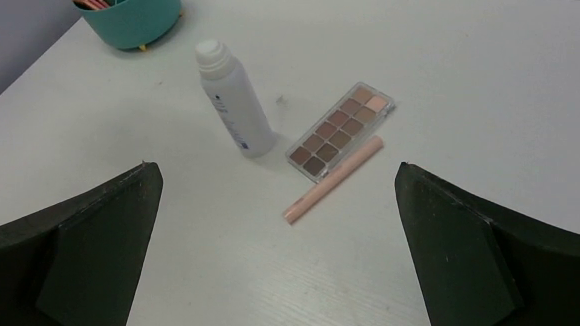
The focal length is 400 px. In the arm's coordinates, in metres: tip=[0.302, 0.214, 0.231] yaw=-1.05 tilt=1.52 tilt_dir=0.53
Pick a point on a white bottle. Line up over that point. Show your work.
White bottle: at (226, 85)
Going straight down, the gripper lands at: (345, 310)
Offset right in the image ≈ -0.077 m
Offset up in the image ≈ 0.167 m
Image right, in the arm's axes = (cos(yaw), sin(yaw)) = (cos(-1.05), sin(-1.05)) = (0.498, -0.867)
Image up, in the arm's axes = (-sin(yaw), cos(yaw)) = (0.867, 0.498)
Move = offset right * image right + offset up * image up = -0.077 * (0.498, -0.867) + 0.167 * (0.867, 0.498) = (0.106, 0.150) m
Target = tip + move = (0.302, 0.214) + (0.106, 0.150) = (0.408, 0.364) m
Length of the move = sqrt(0.106^2 + 0.150^2) = 0.184 m
Already lined up (within 0.02 m)? 0.184 >= 0.02, so no
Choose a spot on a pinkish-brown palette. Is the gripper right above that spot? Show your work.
Pinkish-brown palette: at (353, 118)
Going straight down, the gripper lands at: (345, 310)
Offset right in the image ≈ 0.030 m
Offset up in the image ≈ 0.196 m
Image right, in the arm's axes = (cos(yaw), sin(yaw)) = (cos(-1.05), sin(-1.05)) = (0.498, -0.867)
Image up, in the arm's axes = (-sin(yaw), cos(yaw)) = (0.867, 0.498)
Move = offset right * image right + offset up * image up = 0.030 * (0.498, -0.867) + 0.196 * (0.867, 0.498) = (0.185, 0.072) m
Target = tip + move = (0.302, 0.214) + (0.185, 0.072) = (0.487, 0.286) m
Length of the move = sqrt(0.185^2 + 0.072^2) = 0.199 m
Lined up (within 0.02 m)? 0.199 >= 0.02, so no
